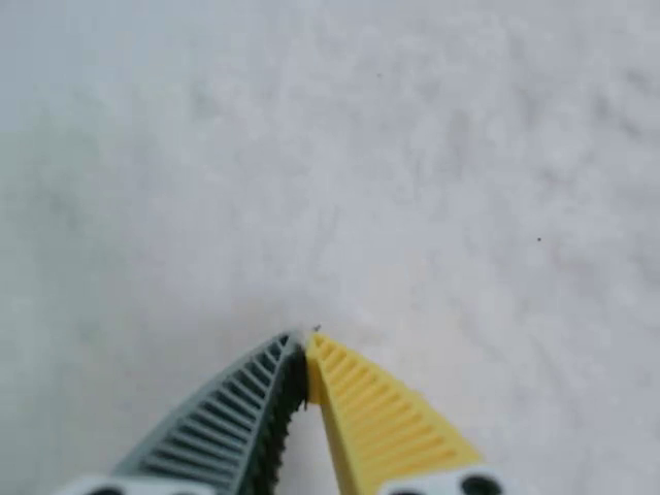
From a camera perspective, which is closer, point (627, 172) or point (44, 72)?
point (627, 172)

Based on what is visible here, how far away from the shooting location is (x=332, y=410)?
0.10m

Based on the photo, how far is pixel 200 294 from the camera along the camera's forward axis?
153 mm

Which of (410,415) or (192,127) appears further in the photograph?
(192,127)

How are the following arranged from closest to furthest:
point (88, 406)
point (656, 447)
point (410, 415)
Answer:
point (410, 415), point (656, 447), point (88, 406)

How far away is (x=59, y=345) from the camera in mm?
155

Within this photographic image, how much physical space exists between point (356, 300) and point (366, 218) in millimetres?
27

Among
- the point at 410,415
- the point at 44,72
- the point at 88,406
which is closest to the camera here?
the point at 410,415

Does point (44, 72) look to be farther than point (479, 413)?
Yes

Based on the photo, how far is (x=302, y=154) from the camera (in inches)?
6.23

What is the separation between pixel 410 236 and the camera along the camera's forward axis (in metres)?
0.15

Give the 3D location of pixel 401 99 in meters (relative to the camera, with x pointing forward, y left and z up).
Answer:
(0.158, -0.024, 0.050)

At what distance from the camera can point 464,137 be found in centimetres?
15.3

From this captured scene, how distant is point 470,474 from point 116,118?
0.525ft

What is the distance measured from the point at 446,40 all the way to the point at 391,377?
0.383 feet

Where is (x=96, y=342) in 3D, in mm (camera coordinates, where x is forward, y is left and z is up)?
(154, 77, -31)

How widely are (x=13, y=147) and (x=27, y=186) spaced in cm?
1.7

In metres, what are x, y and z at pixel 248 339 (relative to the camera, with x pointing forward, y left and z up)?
(0.148, 0.026, -0.029)

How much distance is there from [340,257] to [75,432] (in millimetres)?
101

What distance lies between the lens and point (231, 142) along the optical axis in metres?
0.16

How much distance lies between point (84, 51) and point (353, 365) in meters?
0.16

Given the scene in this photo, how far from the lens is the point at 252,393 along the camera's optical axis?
0.337 feet

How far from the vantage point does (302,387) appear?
0.394ft
